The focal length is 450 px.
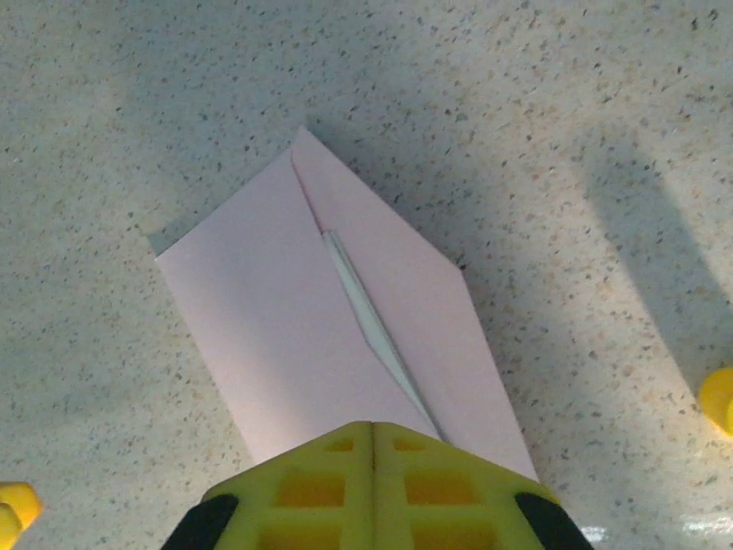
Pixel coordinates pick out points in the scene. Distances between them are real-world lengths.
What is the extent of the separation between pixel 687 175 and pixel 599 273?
0.050m

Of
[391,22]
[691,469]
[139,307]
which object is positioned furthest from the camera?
[139,307]

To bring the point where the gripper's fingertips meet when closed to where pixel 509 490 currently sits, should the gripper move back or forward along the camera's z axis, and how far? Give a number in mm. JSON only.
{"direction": "back", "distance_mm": 30}

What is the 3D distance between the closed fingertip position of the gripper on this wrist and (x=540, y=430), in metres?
0.126

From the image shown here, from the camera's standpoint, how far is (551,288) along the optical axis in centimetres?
19.2

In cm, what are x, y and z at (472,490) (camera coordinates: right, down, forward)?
(1.6, 3.2, 6.7)

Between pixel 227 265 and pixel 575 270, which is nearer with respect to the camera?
pixel 575 270

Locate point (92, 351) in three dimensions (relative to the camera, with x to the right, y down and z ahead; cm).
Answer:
(-17.9, 4.6, 28.9)

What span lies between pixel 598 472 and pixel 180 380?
22.1 centimetres

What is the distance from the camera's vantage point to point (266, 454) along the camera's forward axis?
0.240 m

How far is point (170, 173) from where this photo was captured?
26.8 cm

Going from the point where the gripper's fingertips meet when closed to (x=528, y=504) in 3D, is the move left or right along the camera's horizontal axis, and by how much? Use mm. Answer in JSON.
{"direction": "right", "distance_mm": 20}

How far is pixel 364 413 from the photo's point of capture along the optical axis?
0.723ft

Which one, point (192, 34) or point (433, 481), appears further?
point (192, 34)

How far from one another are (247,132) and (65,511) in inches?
10.84

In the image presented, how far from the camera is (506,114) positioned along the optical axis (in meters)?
0.200

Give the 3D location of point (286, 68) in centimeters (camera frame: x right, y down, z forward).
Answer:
(-4.4, -11.4, 24.1)

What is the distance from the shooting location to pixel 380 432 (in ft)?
0.275

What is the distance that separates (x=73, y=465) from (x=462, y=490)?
31.8 centimetres

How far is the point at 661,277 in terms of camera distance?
0.177m

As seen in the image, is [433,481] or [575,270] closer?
[433,481]

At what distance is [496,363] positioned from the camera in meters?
0.199

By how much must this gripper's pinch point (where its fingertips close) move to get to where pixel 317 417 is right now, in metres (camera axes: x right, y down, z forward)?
(-0.027, 0.036, 0.136)

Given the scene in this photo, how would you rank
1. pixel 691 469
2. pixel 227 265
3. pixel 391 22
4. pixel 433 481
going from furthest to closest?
pixel 227 265, pixel 391 22, pixel 691 469, pixel 433 481

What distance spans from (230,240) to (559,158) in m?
0.172

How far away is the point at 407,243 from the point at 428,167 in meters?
0.037

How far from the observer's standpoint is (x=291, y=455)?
7.6 cm
